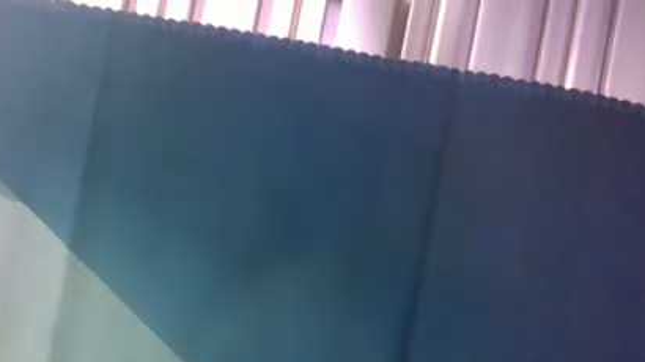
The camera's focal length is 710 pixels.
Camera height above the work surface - 41.0 centimetres.
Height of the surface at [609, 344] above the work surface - 0.0 centimetres.
